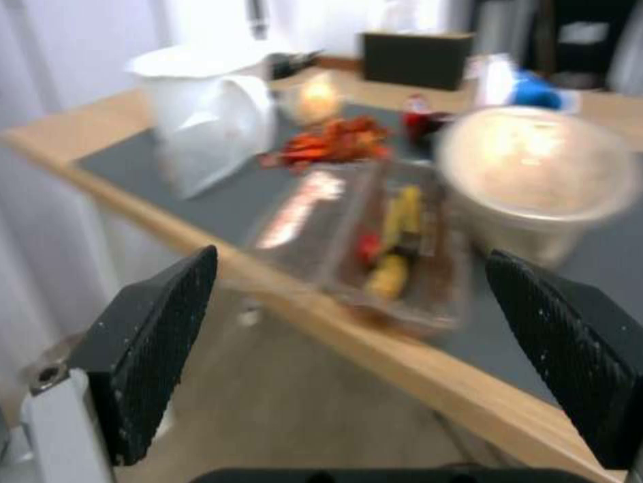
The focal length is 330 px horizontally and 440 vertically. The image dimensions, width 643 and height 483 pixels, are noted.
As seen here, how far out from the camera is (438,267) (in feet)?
0.884

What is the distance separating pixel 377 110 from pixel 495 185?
318 mm

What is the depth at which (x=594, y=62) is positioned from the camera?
6.973 ft

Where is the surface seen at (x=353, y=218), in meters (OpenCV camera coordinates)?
(0.028, -0.015, 0.296)

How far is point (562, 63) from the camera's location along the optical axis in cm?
220.4

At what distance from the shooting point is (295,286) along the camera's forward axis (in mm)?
267

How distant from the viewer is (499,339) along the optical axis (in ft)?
0.775

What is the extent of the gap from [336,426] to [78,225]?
1.032 m

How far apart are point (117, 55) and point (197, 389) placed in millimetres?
891

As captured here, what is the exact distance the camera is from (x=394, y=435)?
982 millimetres

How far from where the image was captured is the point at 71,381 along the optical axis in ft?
0.208

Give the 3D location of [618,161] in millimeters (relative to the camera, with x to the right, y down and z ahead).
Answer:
(246, -50, 270)

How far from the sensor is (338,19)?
81.7 centimetres

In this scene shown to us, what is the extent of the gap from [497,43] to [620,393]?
1.912 meters

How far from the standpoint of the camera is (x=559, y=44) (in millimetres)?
2197

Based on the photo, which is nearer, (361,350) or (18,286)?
(361,350)

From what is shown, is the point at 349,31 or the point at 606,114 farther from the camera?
the point at 349,31

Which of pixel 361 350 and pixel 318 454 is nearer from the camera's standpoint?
pixel 361 350

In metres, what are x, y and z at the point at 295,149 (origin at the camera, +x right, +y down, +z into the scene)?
(-0.038, -0.097, 0.469)

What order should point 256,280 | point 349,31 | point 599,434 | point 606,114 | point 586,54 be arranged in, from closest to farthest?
1. point 599,434
2. point 256,280
3. point 606,114
4. point 349,31
5. point 586,54

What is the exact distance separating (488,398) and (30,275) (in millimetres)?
1417

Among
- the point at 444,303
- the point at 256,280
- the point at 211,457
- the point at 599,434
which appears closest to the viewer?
the point at 599,434

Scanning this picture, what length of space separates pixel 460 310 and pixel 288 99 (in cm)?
43.5
